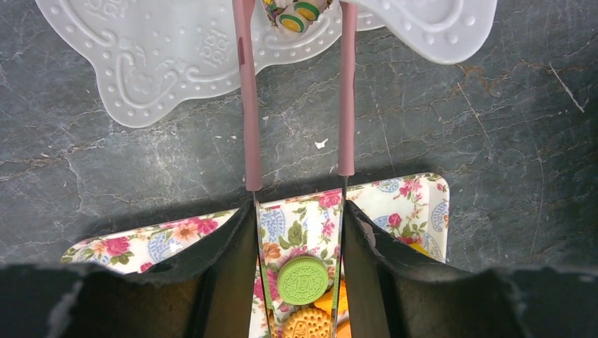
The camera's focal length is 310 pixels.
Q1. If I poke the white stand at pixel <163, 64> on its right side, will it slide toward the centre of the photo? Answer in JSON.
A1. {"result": "no"}

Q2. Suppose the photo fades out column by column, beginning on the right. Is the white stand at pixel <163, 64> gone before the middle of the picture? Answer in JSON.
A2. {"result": "no"}

